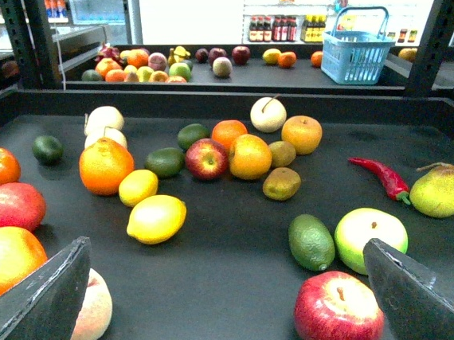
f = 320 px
The gripper is lined up with the red apple once it moves 119 millimeters to the right and 183 millimeters down.
Aligning the TCP with the avocado requires a shift to the right.
The approach depth from the fingertips to the red apple is about 110 millimeters.
In the gripper's forward direction, the gap from the tips to the lemon measures 297 millimeters.
For alignment with the lemon, the direction of travel is left.
